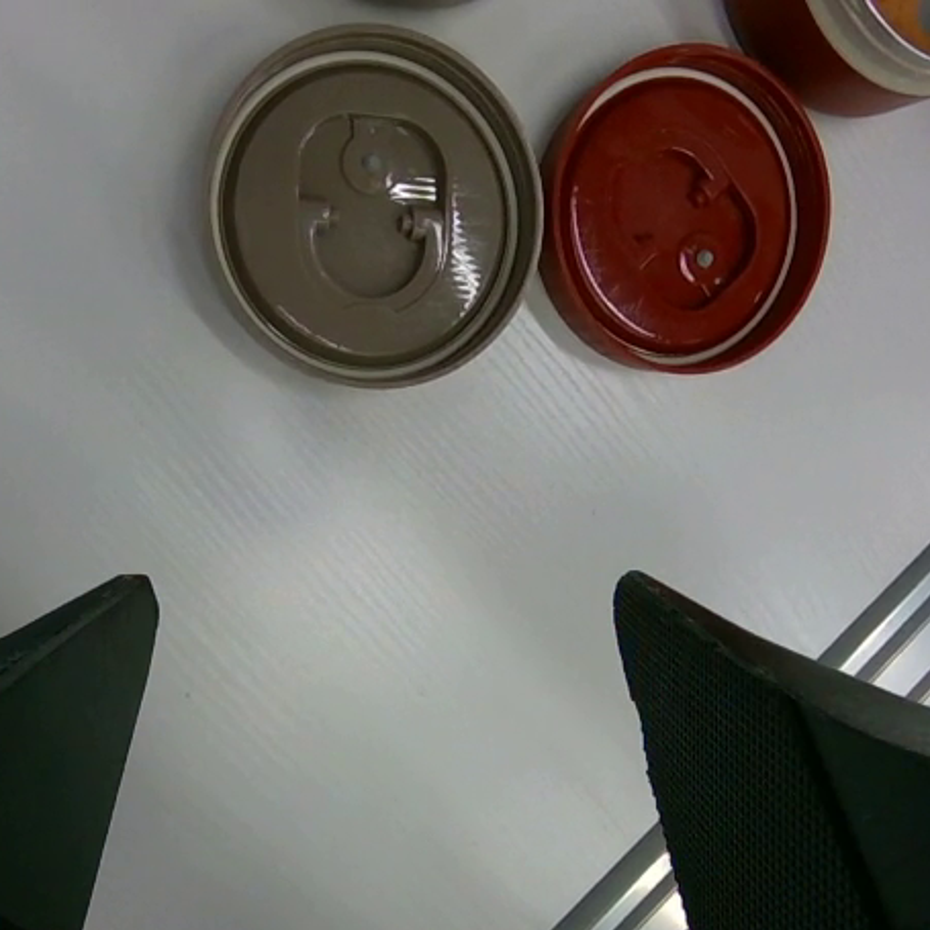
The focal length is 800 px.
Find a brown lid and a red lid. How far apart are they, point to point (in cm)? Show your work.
Brown lid: at (377, 209), depth ≈ 27.3 cm
Red lid: at (685, 182), depth ≈ 30.0 cm
Difference across the image ≈ 11.9 cm
Depth difference = 30.0 - 27.3 = 2.7 cm
Total distance = √(difference across the image² + depth difference²) = √(11.9² + 2.7²) = 12.2 cm
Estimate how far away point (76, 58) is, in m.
0.248
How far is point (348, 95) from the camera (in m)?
0.263
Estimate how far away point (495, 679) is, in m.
0.316
